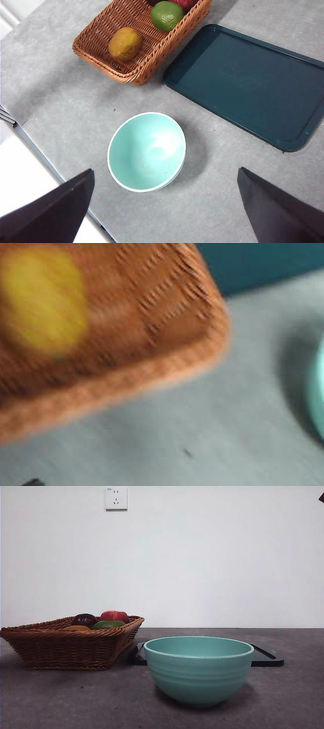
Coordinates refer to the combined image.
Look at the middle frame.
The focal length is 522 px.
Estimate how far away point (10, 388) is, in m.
0.32
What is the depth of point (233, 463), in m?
0.36
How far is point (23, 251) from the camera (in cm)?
30.7
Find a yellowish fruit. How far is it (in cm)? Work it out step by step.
Location: (42, 301)
Opposite edges: (37, 244), (46, 360)
Apparent span = sqrt((46 - 37)^2 + (360 - 244)^2) = 116 px
Real span: about 7.0 cm
Distance from the camera = focal length * real span / apparent span = 522 * 7.0 / 116 = 31.5 cm
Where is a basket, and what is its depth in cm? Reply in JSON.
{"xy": [181, 308], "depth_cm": 34.7}
